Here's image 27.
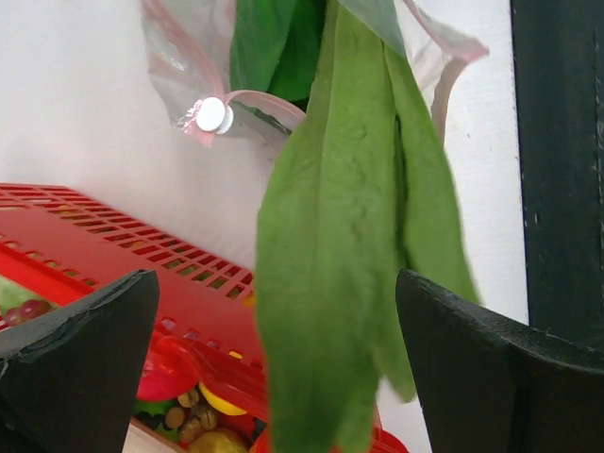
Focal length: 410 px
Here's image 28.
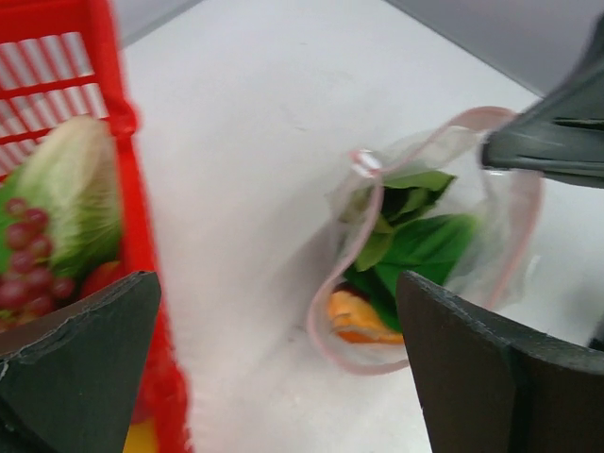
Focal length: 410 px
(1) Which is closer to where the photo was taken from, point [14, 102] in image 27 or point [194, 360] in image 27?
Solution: Point [194, 360] in image 27 is nearer.
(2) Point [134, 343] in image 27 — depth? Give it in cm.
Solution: Roughly 12.3 cm from the viewpoint.
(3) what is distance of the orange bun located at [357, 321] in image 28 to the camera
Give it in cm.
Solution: The depth is 31.9 cm.
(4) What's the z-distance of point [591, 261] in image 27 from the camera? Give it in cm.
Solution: Estimated at 38.9 cm.
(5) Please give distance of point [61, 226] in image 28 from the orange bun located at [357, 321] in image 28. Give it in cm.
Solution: ~25.2 cm
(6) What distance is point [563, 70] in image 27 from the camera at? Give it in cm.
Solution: Its depth is about 36.1 cm.
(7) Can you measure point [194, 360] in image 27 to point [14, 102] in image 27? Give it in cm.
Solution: About 43.9 cm.
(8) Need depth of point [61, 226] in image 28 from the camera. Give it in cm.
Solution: Looks like 32.6 cm.
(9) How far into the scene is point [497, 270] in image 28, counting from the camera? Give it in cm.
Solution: Roughly 23.3 cm from the viewpoint.
